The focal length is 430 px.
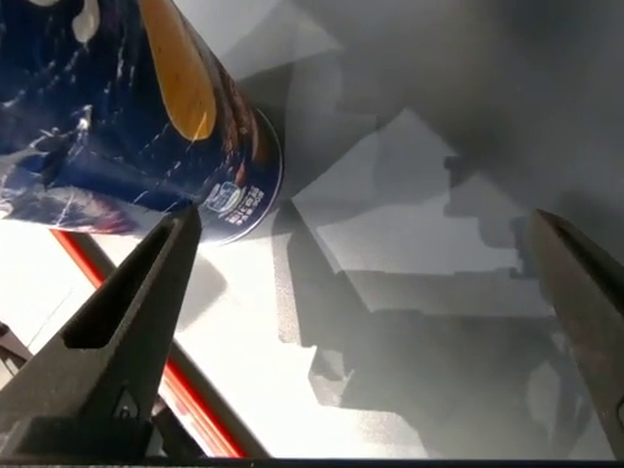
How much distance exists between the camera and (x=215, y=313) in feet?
0.62

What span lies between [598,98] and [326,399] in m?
0.17

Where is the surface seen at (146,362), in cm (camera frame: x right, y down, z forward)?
(-3.4, 2.6, 8.9)

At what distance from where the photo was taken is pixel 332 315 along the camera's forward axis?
7.05 inches

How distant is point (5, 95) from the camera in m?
0.06

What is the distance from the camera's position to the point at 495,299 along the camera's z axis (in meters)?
0.17

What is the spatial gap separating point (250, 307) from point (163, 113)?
0.354 feet

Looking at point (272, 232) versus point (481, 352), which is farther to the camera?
point (272, 232)

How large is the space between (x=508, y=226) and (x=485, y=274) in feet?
0.07

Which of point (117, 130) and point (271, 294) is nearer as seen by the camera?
point (117, 130)

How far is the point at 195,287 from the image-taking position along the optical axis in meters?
0.19

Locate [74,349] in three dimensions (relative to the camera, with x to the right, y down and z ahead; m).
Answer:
(-0.043, 0.021, 0.079)

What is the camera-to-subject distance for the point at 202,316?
7.43 inches

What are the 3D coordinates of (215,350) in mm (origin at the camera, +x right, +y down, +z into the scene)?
(-41, 50, 185)

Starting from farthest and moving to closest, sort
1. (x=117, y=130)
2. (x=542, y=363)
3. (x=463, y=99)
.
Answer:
(x=463, y=99)
(x=542, y=363)
(x=117, y=130)

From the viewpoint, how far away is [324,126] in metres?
0.19

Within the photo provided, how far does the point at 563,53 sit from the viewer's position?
0.582 ft

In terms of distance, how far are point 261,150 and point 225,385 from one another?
0.327ft

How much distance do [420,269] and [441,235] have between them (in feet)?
0.06

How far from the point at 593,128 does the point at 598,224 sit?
41mm

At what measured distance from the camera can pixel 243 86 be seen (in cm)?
20.3

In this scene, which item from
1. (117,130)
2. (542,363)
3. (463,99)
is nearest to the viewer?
(117,130)

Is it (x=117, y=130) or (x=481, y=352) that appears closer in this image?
(x=117, y=130)
